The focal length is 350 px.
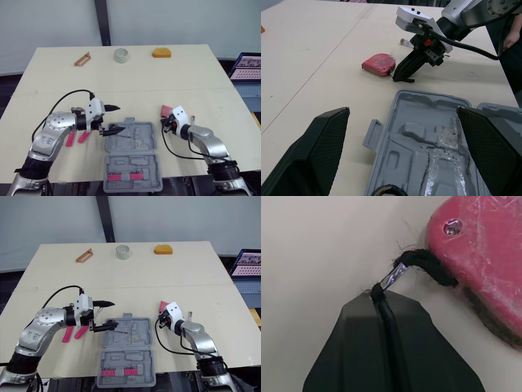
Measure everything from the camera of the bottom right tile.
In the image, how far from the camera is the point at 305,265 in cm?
10.9

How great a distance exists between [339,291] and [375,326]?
3.5cm

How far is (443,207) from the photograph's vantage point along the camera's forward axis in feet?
0.322

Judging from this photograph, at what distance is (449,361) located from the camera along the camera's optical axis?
0.233 feet

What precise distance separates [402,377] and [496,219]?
5.3 centimetres

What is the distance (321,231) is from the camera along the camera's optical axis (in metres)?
0.113

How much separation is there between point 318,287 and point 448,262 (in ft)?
0.130

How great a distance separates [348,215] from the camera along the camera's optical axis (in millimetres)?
116

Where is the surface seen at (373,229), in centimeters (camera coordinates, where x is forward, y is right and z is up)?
(11.5, -0.6, 2.1)

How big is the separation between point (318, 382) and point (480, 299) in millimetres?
49

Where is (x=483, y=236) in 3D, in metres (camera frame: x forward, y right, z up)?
(0.095, 0.023, 0.015)

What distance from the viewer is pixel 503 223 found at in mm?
96

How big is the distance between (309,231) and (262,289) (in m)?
0.024

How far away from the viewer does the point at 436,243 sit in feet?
0.312

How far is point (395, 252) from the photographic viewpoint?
0.370 ft

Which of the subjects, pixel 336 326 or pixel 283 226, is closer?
pixel 336 326

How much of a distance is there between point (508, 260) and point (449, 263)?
0.014 metres

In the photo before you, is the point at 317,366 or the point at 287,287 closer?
the point at 317,366

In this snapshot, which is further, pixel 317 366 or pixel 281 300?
pixel 281 300

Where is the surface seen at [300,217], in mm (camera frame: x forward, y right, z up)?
(114, -30, 26)

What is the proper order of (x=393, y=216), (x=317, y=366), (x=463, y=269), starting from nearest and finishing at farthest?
(x=317, y=366)
(x=463, y=269)
(x=393, y=216)

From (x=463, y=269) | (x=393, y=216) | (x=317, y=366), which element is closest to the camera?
(x=317, y=366)

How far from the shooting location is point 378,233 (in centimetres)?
11.5
